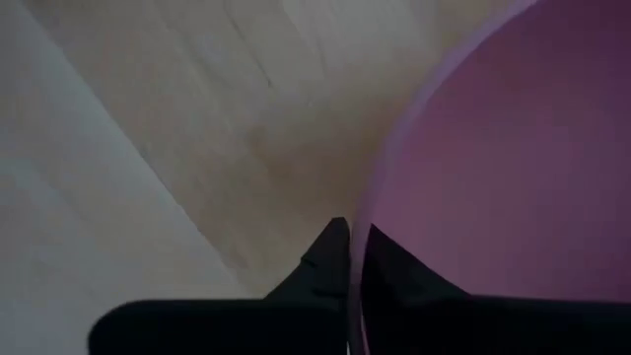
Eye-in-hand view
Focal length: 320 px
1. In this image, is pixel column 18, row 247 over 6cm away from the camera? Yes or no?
yes
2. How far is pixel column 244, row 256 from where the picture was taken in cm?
About 14.8cm from the camera.
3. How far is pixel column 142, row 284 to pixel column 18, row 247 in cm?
roughly 5.9cm
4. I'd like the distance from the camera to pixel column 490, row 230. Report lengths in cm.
The depth is 12.7cm.
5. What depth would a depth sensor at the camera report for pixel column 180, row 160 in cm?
That's 14.0cm.
